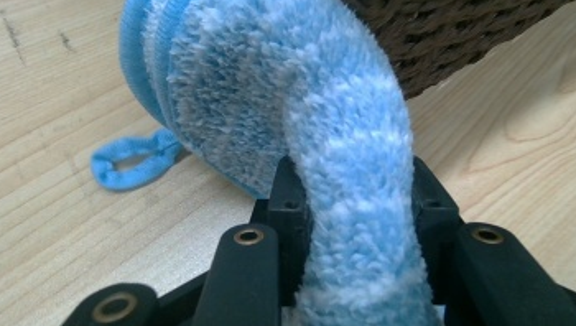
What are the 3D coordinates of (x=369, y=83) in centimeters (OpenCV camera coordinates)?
(1.8, -1.7, 7.7)

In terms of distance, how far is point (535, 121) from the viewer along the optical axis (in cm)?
16.3

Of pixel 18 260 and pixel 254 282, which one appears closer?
pixel 254 282

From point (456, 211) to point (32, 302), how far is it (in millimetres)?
146

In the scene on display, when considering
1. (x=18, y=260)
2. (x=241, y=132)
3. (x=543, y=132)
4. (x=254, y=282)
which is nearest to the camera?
(x=254, y=282)

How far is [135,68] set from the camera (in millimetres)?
101

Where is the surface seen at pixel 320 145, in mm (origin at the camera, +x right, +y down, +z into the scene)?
(7, -4, 77)

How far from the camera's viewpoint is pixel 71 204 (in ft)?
0.490

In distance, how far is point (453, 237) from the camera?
75 mm

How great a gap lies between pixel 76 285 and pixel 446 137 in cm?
16.3

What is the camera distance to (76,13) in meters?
0.194

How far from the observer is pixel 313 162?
7.8 centimetres

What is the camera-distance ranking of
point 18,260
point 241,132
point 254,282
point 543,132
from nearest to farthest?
point 254,282, point 241,132, point 18,260, point 543,132

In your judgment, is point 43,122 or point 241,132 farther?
point 43,122

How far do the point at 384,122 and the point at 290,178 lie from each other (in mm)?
27

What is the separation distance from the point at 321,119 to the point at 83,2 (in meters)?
0.185

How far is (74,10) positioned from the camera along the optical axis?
7.69 inches

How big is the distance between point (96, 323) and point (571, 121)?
203 millimetres

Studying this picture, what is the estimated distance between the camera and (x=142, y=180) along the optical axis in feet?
0.501

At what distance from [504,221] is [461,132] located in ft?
0.144

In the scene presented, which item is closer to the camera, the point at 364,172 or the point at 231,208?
the point at 364,172

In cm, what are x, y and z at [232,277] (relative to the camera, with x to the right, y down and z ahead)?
(-0.9, 2.0, 6.2)

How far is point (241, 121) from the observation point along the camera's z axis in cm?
9.9
